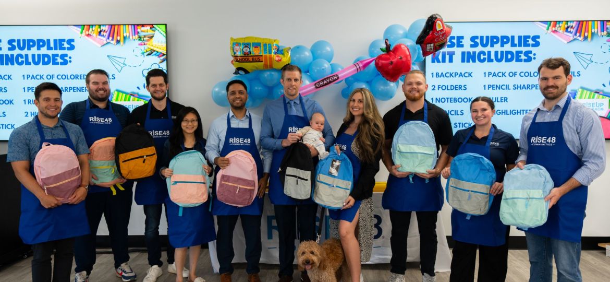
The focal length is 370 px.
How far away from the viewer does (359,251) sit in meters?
2.83

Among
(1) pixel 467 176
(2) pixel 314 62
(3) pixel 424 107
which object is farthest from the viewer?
(2) pixel 314 62

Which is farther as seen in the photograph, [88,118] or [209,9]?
[209,9]

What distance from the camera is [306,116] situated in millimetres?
3086

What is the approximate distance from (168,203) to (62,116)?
112 cm

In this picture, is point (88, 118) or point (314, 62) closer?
point (88, 118)

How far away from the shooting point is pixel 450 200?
2592 mm

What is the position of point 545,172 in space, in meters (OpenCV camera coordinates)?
(1.46, 0.19, 2.26)

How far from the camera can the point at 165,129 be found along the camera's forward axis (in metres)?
3.19

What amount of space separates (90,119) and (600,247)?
5.35 metres

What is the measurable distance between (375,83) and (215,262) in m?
2.32

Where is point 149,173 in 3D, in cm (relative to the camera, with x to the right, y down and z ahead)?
(-122, 25, 291)

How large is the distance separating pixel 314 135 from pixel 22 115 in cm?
342

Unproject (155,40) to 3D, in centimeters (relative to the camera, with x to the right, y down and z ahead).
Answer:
(-163, -109, 405)

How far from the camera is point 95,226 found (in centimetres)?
321

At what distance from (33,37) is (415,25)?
409cm

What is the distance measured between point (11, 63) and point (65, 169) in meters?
2.44

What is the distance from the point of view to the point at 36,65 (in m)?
4.05

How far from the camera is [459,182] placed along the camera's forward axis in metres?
2.52

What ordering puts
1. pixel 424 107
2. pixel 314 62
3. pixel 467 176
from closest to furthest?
1. pixel 467 176
2. pixel 424 107
3. pixel 314 62

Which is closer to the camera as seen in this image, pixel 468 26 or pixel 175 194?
pixel 175 194

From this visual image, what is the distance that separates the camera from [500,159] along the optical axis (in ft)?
8.34

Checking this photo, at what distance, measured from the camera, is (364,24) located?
4102 mm
